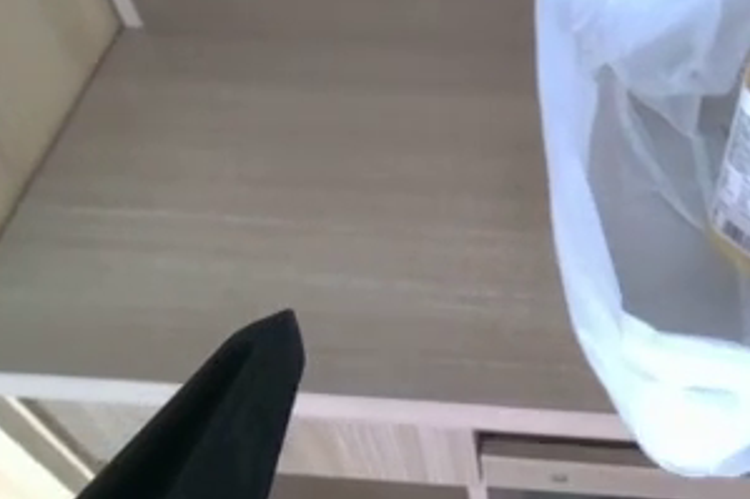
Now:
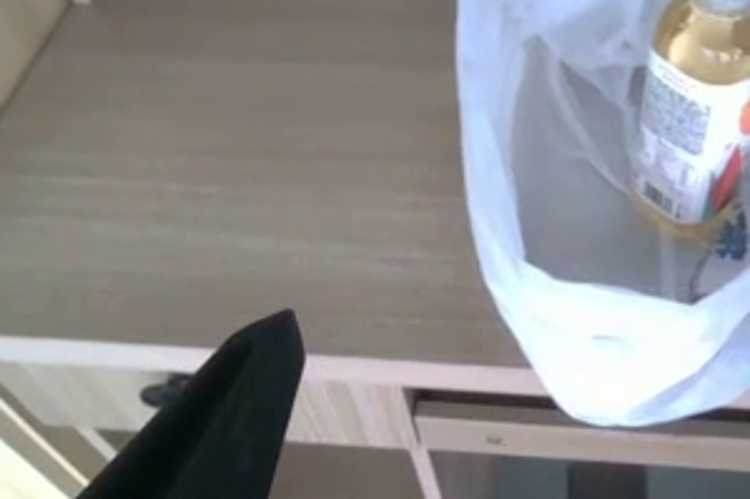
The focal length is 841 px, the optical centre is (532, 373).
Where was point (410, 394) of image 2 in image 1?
[478, 435]
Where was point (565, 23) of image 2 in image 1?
[635, 52]
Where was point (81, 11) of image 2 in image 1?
[133, 34]
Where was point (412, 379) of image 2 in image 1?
[487, 423]
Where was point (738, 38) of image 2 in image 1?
out of view
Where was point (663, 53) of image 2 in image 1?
out of view
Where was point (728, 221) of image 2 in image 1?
out of view
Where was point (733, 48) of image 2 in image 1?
out of view
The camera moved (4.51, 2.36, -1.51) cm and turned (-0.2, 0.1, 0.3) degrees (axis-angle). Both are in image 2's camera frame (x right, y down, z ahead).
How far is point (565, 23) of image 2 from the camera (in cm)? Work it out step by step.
In image 1: (635, 52)
Lens distortion: small
Corrected for the turn = (635, 52) rotated by (0.2, -0.1, -0.3) degrees = (632, 48)
Parallax in x = 632 - 565 = 67 px
Pixels from centre = 632 - 532 = 100 px
Depth = (focal length * move right - pixels from centre * move ahead) / parallax = (841 * 4.51 - 100 * (-1.51)) / 67 = (3792.91 - (-151)) / 67 = 3943.91 / 67 = 58.9 cm
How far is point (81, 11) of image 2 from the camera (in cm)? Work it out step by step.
In image 1: (133, 34)
Lens distortion: small
Corrected for the turn = (133, 34) rotated by (0.2, -0.1, -0.3) degrees = (129, 32)
Parallax in x = 129 - 81 = 48 px
Pixels from centre = 129 - 532 = -403 px
Depth = (focal length * move right - pixels from centre * move ahead) / parallax = (841 * 4.51 - (-403) * (-1.51)) / 48 = (3792.91 - 608.53) / 48 = 3184.38 / 48 = 66.3 cm
